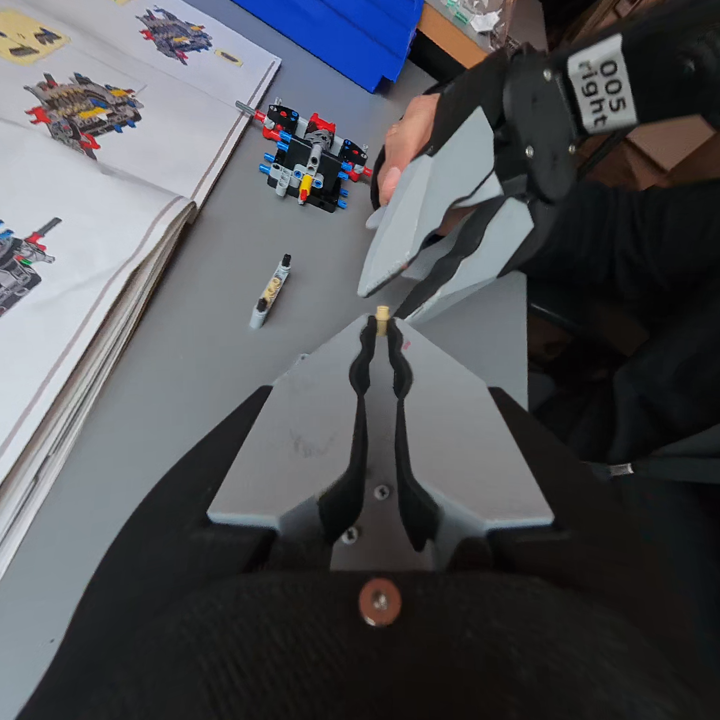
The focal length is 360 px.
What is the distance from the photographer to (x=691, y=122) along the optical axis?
3.44 meters

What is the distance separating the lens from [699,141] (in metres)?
3.71

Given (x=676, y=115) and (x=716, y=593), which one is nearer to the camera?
(x=676, y=115)

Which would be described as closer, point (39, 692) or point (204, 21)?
point (39, 692)

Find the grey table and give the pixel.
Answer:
(216, 343)

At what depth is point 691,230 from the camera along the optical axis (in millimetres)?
322

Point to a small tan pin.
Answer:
(381,314)

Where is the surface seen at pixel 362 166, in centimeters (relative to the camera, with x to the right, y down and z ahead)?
(0.5, -17.5, 31.7)

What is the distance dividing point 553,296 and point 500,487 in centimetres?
41.8

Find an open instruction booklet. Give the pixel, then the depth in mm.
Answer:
(74, 168), 199 mm

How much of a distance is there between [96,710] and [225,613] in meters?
0.01

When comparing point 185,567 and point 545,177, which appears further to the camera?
point 545,177

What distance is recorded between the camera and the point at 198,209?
236 mm

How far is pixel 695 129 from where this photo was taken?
365.1 centimetres

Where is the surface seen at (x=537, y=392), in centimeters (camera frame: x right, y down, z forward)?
(22.4, 4.0, 42.8)

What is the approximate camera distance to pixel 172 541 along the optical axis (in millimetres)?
64

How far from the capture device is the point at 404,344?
0.370ft

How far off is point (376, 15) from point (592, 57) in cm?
32.5

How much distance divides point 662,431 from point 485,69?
11.72 inches

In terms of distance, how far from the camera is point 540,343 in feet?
4.46
